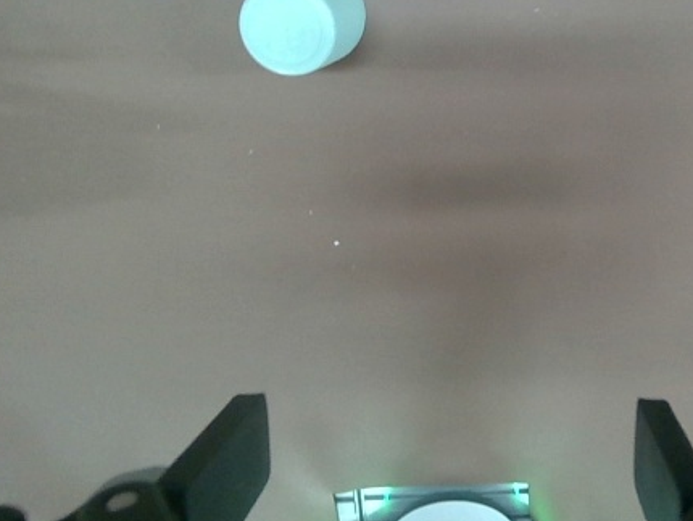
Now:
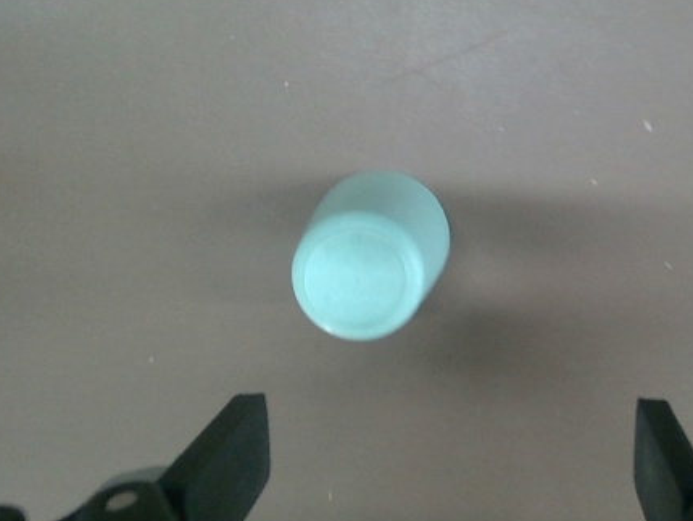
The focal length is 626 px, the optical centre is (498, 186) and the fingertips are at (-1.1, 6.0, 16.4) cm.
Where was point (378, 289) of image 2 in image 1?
[304, 37]
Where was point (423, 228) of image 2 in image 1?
out of view
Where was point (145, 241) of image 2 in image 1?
[130, 35]
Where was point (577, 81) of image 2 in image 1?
out of view
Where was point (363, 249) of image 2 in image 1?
[289, 7]
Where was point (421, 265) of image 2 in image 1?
[333, 16]
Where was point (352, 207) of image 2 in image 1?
out of view
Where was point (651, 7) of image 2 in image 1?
out of view
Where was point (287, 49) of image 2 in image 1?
out of view
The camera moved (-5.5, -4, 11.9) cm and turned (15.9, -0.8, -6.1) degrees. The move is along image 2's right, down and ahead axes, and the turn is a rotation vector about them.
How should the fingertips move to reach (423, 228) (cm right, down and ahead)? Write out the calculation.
Same point in image 1: out of view, so can't triangulate
Estimated depth ~ 29.2 cm
Right of the camera = (x - centre x) * depth / focal length = (423 - 498) * 29.2 / 626 = -3.5 cm
Down from the camera = (y - centre y) * depth / focal length = (228 - 186) * 29.2 / 626 = 2.0 cm
Offset = (right, down, depth) - fingertips = (-3.5, 2.0, 29.2) - (-1.1, 6.0, 16.4) = (-2.4, -4.0, 12.8) cm
Between the fingers? no
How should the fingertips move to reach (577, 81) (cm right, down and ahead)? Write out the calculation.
Same point in image 1: out of view, so can't triangulate
Estimated depth ~ 33.8 cm
Right of the camera = (x - centre x) * depth / focal length = (577 - 498) * 33.8 / 626 = 4.3 cm
Down from the camera = (y - centre y) * depth / focal length = (81 - 186) * 33.8 / 626 = -5.7 cm
Offset = (right, down, depth) - fingertips = (4.3, -5.7, 33.8) - (-1.1, 6.0, 16.4) = (5.4, -11.7, 17.4) cm
Between the fingers? no
